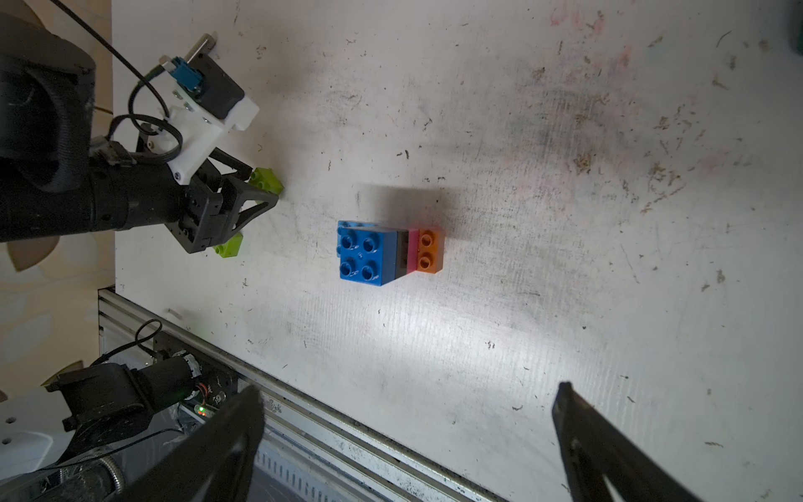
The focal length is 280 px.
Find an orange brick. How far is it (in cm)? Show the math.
Location: (430, 236)
Edges: (429, 272), (432, 228)
Size in pixels = sqrt((432 - 429)^2 + (272 - 228)^2) = 44 px
Actual size: about 3.3 cm
Distance from the camera = focal length * actual size / size in pixels = 280 * 3.3 / 44 = 21.0 cm
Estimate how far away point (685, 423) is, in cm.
21.0
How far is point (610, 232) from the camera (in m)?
0.221
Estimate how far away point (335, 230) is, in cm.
32.1
